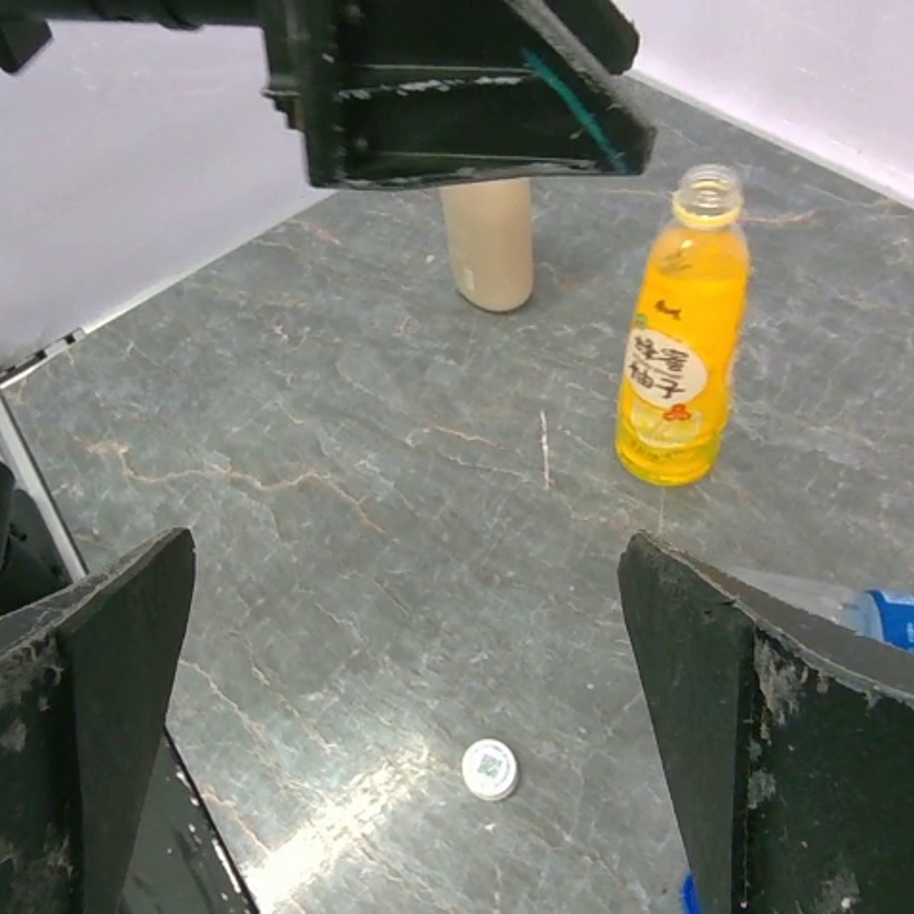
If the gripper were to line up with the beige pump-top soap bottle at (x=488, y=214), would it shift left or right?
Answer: Right
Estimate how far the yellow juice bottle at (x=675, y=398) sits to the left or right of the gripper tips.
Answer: 15.3 centimetres right
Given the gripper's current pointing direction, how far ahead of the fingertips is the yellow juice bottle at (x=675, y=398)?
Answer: 21.3 centimetres
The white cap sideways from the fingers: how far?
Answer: 4.2 centimetres right
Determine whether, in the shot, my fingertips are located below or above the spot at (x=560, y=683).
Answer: Above
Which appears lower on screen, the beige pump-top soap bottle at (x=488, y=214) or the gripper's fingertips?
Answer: The gripper's fingertips
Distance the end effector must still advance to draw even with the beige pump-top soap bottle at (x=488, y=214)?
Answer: 39.8 centimetres
